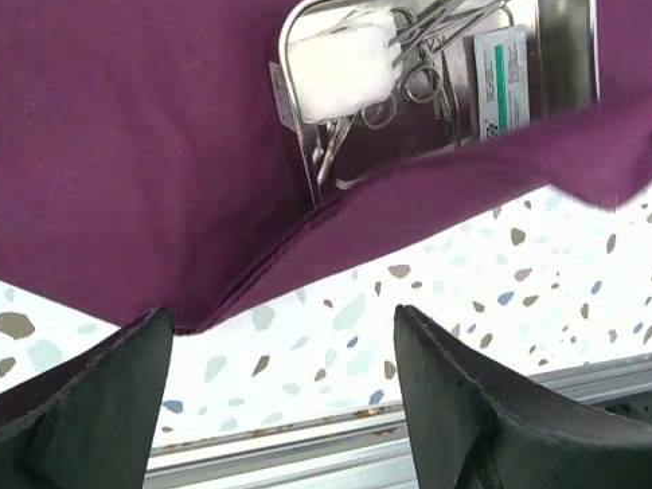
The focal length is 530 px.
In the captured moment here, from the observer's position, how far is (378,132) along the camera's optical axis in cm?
36.2

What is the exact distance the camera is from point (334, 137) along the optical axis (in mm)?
346

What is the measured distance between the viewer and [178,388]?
1.161ft

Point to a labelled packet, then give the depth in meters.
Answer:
(498, 81), 0.389 meters

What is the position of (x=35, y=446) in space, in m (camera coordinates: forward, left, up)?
(0.072, 0.040, -0.028)

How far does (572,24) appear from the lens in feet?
1.285

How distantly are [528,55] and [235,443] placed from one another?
36.9 cm

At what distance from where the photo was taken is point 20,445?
0.068m

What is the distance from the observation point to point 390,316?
0.417 metres

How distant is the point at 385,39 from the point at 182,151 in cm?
14.7

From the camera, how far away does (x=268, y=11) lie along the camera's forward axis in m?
0.306

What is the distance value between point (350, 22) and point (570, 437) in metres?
0.308

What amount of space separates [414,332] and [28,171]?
24.3 centimetres

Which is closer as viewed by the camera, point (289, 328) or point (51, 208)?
point (51, 208)

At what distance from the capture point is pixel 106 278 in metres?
0.308

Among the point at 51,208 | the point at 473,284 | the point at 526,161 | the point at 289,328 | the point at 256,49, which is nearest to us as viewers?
the point at 526,161

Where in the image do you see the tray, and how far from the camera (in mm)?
(566, 20), 394 mm

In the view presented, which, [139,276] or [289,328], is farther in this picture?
[289,328]

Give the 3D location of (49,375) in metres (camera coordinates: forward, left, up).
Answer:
(0.094, 0.050, -0.024)
